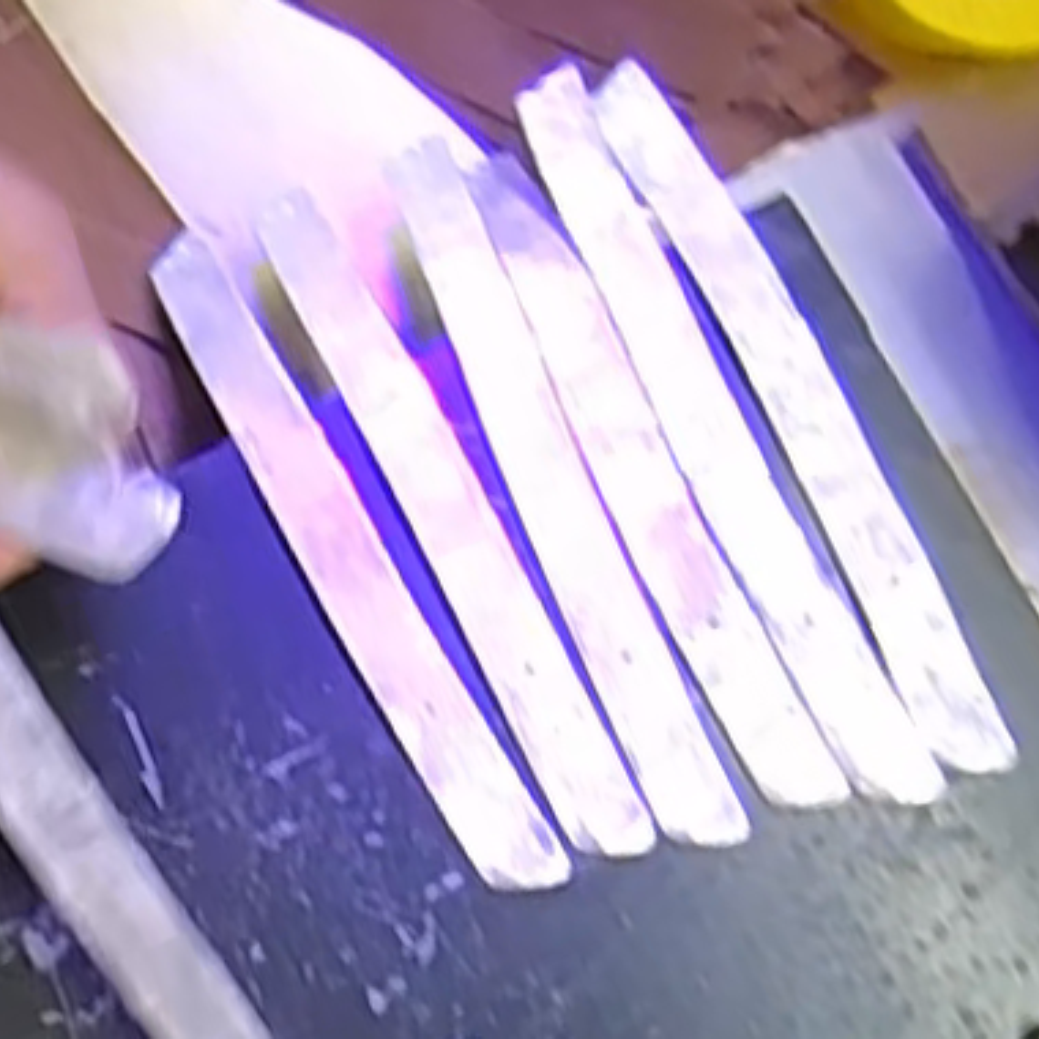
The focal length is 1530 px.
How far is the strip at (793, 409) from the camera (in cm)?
35.8
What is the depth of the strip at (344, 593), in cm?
36.6
